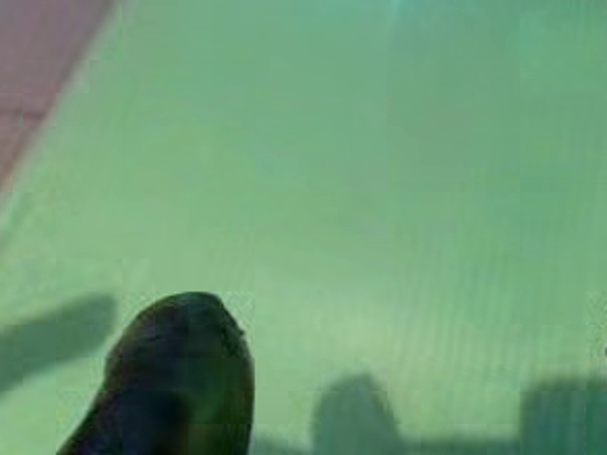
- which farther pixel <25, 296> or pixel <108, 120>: Pixel <108, 120>
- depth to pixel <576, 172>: 7.3 inches
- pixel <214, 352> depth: 3.5 inches
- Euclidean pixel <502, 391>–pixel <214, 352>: 3.4 inches
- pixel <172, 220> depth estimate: 7.8 inches
